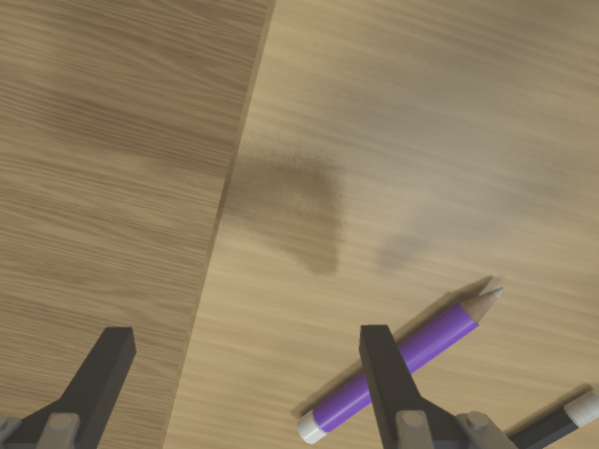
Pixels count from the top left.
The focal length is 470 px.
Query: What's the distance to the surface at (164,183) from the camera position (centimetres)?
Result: 94.9 cm
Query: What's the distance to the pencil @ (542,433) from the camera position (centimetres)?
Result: 20.4 cm
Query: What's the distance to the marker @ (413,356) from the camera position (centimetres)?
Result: 18.2 cm
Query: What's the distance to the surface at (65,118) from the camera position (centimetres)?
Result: 89.0 cm
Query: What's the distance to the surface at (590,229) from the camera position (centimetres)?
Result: 17.6 cm
